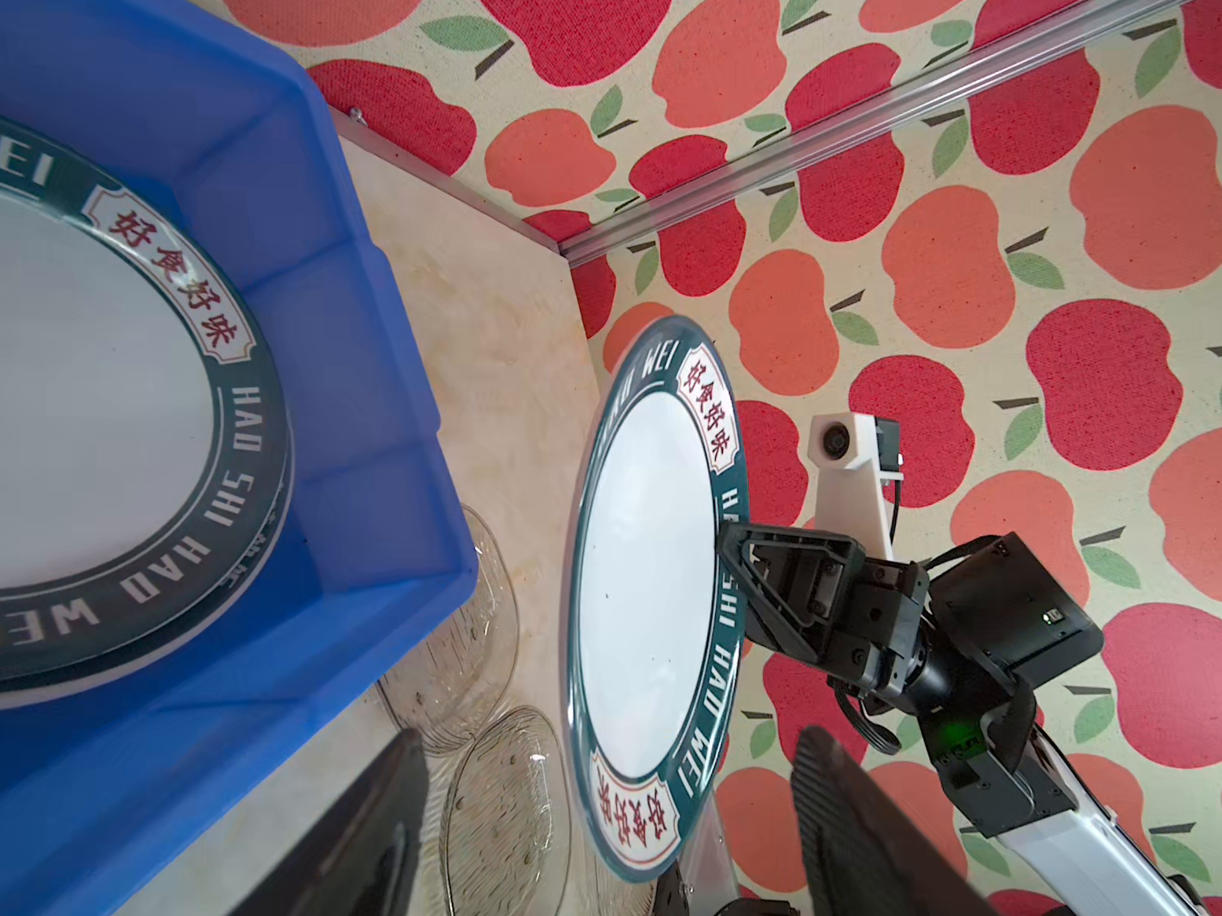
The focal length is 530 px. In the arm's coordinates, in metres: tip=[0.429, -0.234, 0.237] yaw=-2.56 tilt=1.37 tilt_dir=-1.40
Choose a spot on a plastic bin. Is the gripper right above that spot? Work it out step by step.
Plastic bin: pixel (35, 807)
Where the gripper would land: (184, 799)
Offset right in the picture ≈ -0.008 m
Offset up in the picture ≈ 0.001 m
Picture right, in the arm's axes = (cos(yaw), sin(yaw)) = (cos(-2.56), sin(-2.56)) = (-0.836, -0.549)
Picture up, in the arm's axes = (-sin(yaw), cos(yaw)) = (0.549, -0.836)
Move = offset right × picture right + offset up × picture up = -0.008 × (-0.836, -0.549) + 0.001 × (0.549, -0.836) = (0.007, 0.004) m
Target = tip + move = (0.429, -0.234) + (0.007, 0.004) = (0.436, -0.230) m
Distance to move = √(0.007² + 0.004²) = 0.008 m
Lined up (within 0.02 m)? 0.008 < 0.02, so yes
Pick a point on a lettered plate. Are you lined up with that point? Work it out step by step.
Lettered plate: pixel (653, 611)
Where the gripper would land: (184, 799)
Offset right in the picture ≈ 0.101 m
Offset up in the picture ≈ 0.065 m
Picture right, in the arm's axes = (cos(yaw), sin(yaw)) = (cos(-2.56), sin(-2.56)) = (-0.836, -0.549)
Picture up, in the arm's axes = (-sin(yaw), cos(yaw)) = (0.549, -0.836)
Move = offset right × picture right + offset up × picture up = 0.101 × (-0.836, -0.549) + 0.065 × (0.549, -0.836) = (-0.049, -0.110) m
Target = tip + move = (0.429, -0.234) + (-0.049, -0.110) = (0.380, -0.344) m
Distance to move = √((-0.049)² + (-0.110)²) = 0.120 m
Lined up (within 0.02 m)? 0.120 ≥ 0.02, so no
